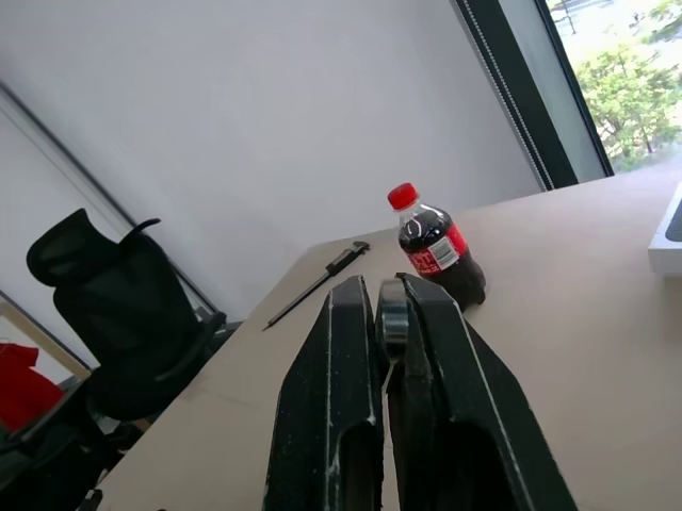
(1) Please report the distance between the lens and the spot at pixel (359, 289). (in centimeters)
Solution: 8.6 centimeters.
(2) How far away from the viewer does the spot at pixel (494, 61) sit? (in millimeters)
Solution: 694 millimeters.
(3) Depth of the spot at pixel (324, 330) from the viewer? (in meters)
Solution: 0.073 meters.
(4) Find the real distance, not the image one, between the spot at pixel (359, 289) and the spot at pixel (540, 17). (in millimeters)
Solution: 864 millimeters.
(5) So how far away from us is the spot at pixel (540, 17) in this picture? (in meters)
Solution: 0.744 meters.
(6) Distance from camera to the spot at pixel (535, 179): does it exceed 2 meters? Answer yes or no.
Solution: No.
